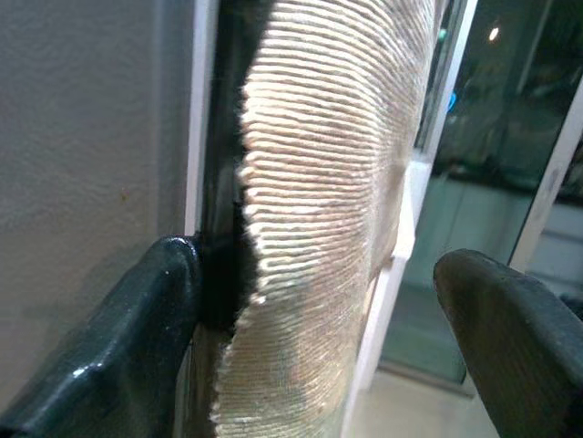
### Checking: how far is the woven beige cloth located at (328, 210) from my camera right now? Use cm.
Maybe 8.1 centimetres.

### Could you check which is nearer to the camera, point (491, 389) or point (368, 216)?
The closer one is point (491, 389).

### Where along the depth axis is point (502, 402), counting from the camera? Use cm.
Maybe 7.3 centimetres.

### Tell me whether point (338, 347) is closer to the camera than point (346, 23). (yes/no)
no

